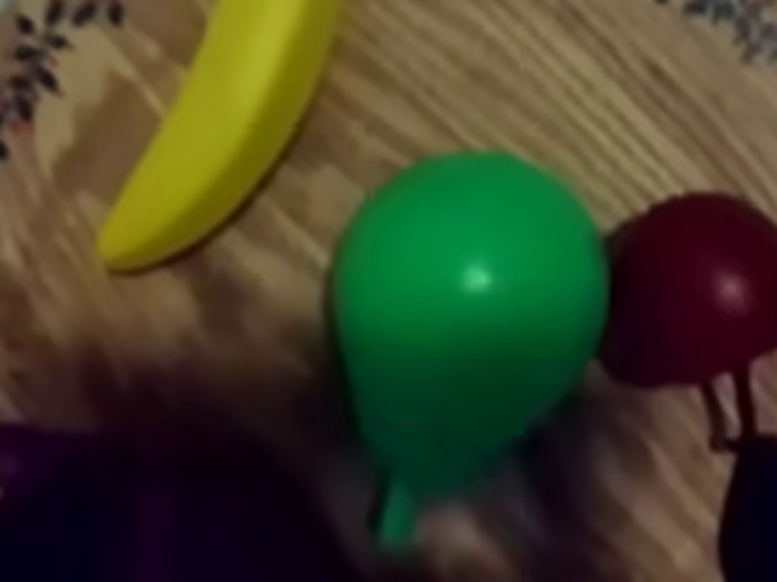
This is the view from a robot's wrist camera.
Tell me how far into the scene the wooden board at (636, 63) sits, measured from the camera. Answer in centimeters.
26.7 cm
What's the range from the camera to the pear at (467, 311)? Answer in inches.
8.0 in
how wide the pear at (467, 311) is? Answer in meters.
0.062 m
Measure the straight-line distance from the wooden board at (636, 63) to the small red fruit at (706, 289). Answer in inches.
3.4 in
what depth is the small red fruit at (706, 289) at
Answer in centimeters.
21.3 cm
